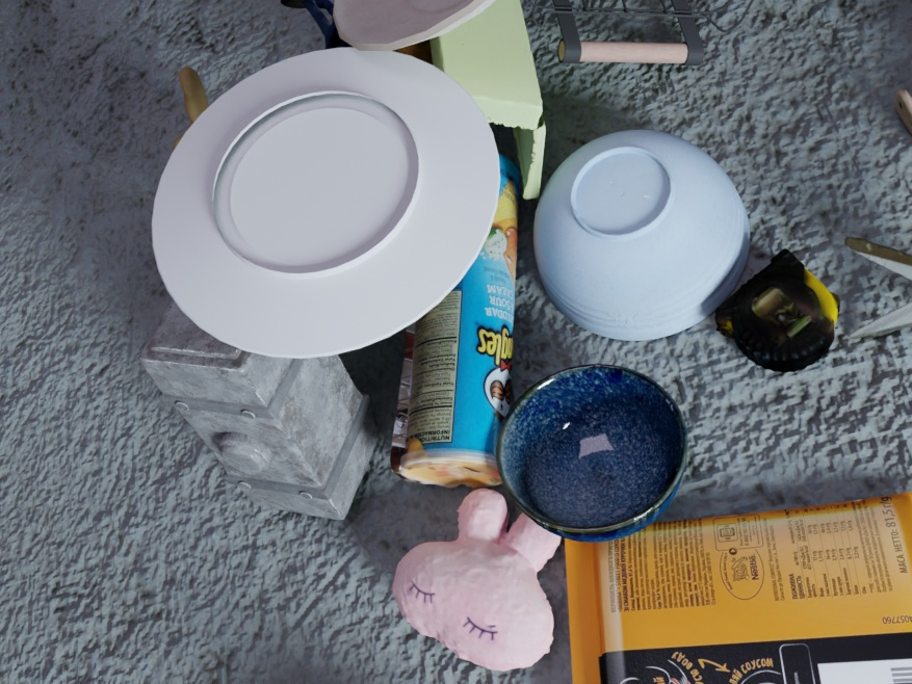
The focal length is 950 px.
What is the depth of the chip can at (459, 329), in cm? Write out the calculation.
Opposite edges: (501, 156), (457, 487)
True size across the line of sight ≈ 22.8 cm
Size in the image = sqrt((501 - 457)^2 + (487 - 156)^2) = 334 px
Depth = focal length * true size / size in the image = 950 * 22.8 / 334 = 64.9 cm
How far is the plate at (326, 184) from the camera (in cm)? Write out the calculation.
Opposite edges: (152, 204), (497, 202)
True size across the line of sight ≈ 19.8 cm
Size in the image = sqrt((497 - 152)^2 + (204 - 202)^2) = 345 px
Depth = focal length * true size / size in the image = 950 * 19.8 / 345 = 54.5 cm
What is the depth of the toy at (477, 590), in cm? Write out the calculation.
Opposite edges: (410, 550), (549, 651)
True size across the line of sight ≈ 10.7 cm
Size in the image = sqrt((549 - 410)^2 + (651 - 550)^2) = 172 px
Depth = focal length * true size / size in the image = 950 * 10.7 / 172 = 59.1 cm
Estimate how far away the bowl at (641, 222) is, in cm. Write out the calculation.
Opposite edges: (533, 235), (749, 235)
True size across the line of sight ≈ 14.4 cm
Size in the image = 749 - 533 = 216 px
Depth = focal length * true size / size in the image = 950 * 14.4 / 216 = 63.3 cm
